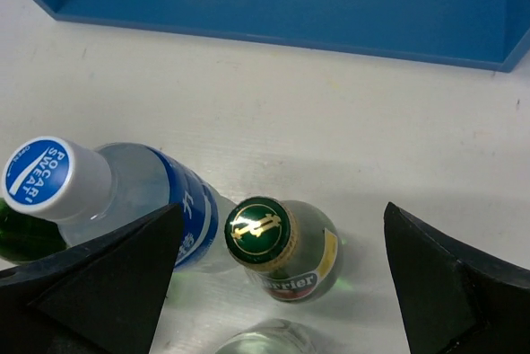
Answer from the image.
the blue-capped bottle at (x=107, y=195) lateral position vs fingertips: left by 69 mm
